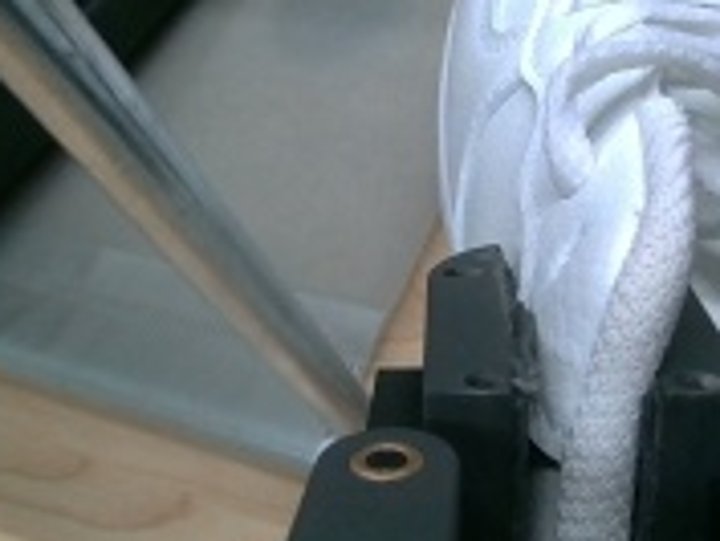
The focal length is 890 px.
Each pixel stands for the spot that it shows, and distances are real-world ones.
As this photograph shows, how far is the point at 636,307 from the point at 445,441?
0.92 inches

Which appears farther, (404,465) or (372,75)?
(372,75)

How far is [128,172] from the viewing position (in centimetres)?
10.2

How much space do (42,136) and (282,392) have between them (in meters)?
0.124

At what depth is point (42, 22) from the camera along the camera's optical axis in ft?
0.284

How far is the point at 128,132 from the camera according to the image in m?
0.099

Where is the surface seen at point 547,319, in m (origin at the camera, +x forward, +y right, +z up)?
(0.095, 0.021, -0.005)

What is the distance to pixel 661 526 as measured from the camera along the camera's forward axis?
0.076 meters

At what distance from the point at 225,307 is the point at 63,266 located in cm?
16.5

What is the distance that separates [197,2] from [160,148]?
9.47 inches

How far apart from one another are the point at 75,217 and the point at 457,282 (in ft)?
0.691

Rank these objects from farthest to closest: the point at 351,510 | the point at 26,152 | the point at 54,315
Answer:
the point at 26,152 → the point at 54,315 → the point at 351,510

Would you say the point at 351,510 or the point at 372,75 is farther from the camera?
the point at 372,75

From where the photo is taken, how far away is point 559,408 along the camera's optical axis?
8.7 centimetres

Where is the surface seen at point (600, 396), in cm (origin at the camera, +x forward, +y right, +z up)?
(8.1, 2.3, -1.2)

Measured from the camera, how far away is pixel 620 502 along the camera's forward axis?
0.262 ft

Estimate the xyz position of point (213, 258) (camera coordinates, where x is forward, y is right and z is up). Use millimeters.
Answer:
(118, -18, 2)

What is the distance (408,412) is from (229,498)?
146 mm

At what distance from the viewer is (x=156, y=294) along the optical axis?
0.261 metres

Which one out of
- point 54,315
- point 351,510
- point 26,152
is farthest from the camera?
point 26,152

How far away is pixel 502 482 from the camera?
0.261ft

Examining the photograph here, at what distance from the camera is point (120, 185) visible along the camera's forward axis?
103mm
